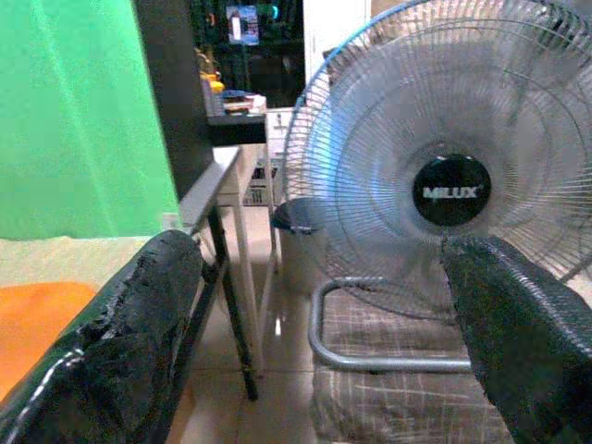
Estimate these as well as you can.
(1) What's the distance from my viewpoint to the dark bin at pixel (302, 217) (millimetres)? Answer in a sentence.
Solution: The depth of the dark bin at pixel (302, 217) is 552 millimetres.
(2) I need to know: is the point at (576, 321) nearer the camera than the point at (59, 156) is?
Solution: yes
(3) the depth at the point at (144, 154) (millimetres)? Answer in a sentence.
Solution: The estimated depth of the point at (144, 154) from the camera is 392 millimetres.
